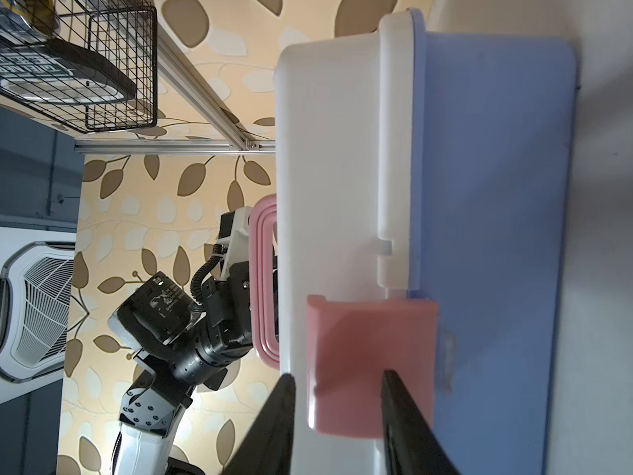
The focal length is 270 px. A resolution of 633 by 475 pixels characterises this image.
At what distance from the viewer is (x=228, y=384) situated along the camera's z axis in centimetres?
81.7

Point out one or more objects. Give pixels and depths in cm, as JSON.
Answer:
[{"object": "pink latch", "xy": [369, 352], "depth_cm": 9.7}]

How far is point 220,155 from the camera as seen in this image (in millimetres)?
859

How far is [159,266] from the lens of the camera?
857 millimetres

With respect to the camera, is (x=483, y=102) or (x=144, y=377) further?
(x=144, y=377)

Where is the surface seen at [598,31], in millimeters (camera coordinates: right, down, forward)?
(106, -73, 91)

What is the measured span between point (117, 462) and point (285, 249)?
429 mm

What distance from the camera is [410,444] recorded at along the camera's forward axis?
0.062m

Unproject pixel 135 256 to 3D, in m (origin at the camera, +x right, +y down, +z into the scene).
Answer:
(-0.548, 0.054, 0.870)

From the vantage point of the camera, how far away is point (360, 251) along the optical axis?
11.1cm

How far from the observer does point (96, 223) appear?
897 mm

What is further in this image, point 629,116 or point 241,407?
point 241,407

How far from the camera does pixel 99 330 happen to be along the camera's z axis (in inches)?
34.03

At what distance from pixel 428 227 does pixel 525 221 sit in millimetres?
41

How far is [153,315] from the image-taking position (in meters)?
0.304

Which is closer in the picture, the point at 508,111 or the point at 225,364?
the point at 508,111

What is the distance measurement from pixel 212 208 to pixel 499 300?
0.846 m

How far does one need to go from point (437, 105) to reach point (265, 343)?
0.184 meters
